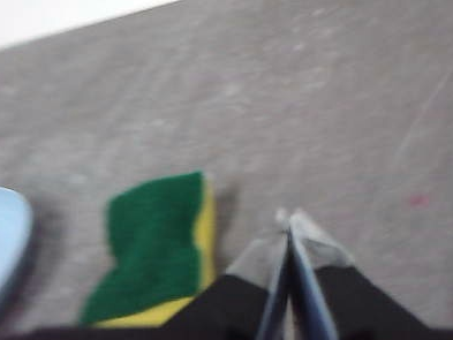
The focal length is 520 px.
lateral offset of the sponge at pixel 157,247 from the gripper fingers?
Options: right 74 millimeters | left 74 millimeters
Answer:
left 74 millimeters
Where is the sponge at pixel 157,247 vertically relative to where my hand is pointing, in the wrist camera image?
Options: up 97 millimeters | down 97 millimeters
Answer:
down 97 millimeters
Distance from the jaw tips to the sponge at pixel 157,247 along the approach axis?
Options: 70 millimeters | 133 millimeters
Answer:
133 millimeters
